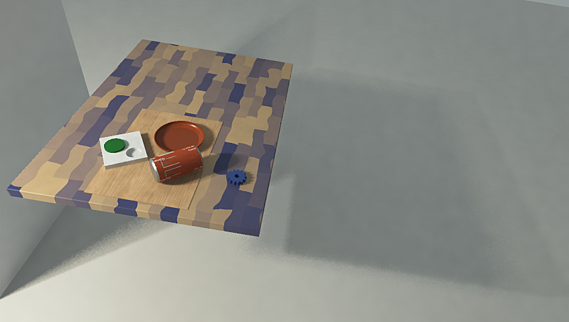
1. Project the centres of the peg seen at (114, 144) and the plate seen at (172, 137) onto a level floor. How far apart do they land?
approximately 17.2 cm
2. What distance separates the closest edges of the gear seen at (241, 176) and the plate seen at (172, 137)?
approximately 12.7 cm
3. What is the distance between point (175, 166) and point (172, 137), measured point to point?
approximately 17.7 cm
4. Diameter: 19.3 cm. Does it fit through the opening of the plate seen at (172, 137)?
no
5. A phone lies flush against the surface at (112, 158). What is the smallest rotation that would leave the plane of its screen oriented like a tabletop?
approximately 0°
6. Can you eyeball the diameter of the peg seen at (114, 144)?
approximately 5.3 cm
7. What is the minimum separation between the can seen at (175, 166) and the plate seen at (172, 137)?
approximately 1.9 cm
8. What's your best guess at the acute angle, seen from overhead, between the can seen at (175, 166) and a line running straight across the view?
approximately 34°
